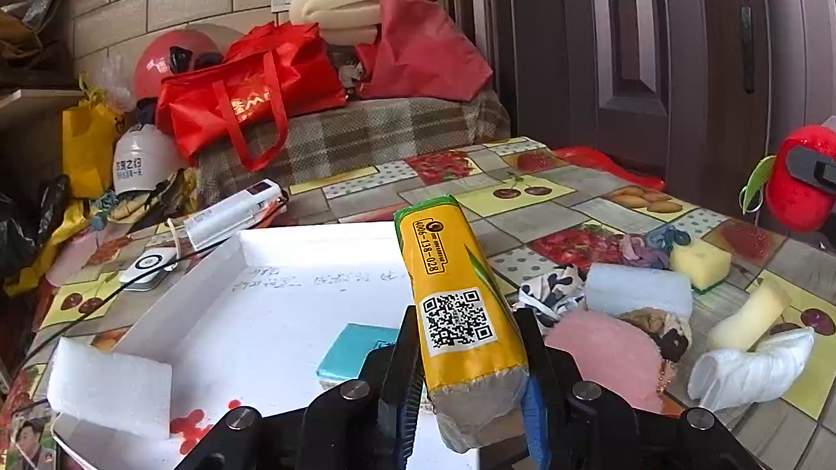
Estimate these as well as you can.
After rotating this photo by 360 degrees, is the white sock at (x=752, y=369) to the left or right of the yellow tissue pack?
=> right
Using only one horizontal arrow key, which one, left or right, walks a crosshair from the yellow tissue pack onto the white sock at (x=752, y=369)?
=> right
